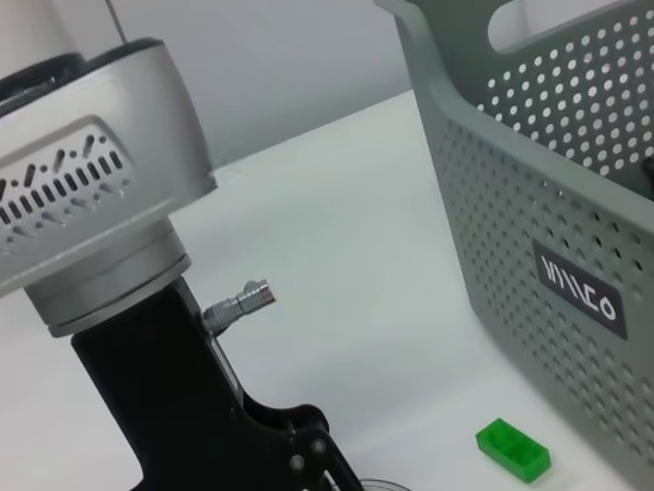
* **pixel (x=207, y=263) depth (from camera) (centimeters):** 62.3
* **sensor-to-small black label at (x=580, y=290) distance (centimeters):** 31.6
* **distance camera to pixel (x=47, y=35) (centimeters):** 25.0
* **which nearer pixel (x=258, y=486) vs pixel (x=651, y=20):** pixel (x=258, y=486)
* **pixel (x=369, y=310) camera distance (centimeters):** 51.5
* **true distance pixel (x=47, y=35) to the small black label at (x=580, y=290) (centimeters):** 20.2
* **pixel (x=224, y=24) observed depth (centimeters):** 77.1
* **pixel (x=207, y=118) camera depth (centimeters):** 81.0
